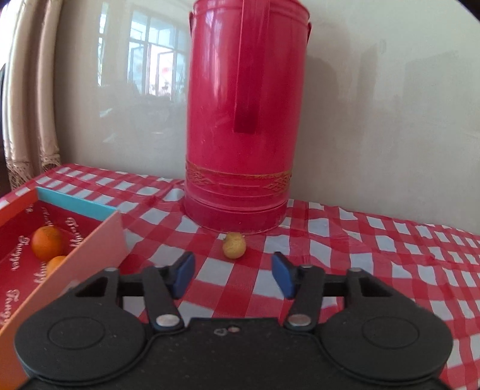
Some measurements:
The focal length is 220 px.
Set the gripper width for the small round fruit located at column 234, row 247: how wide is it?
approximately 2.5 centimeters

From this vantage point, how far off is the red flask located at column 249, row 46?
approximately 15.3 centimeters

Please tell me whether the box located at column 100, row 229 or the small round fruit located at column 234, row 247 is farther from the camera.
the small round fruit

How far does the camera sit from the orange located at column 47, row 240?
approximately 17.3 centimeters

